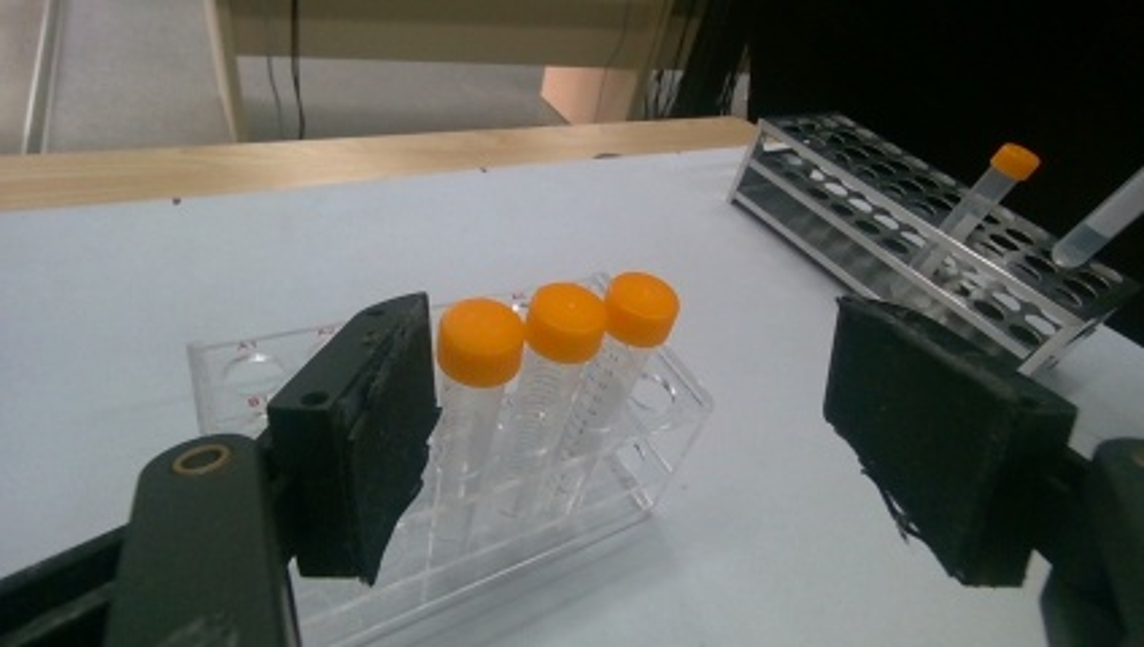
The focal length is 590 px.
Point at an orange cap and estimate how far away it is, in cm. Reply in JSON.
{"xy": [481, 330], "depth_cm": 13.9}
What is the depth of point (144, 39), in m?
2.046
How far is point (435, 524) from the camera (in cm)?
18.5
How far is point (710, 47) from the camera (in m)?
1.459
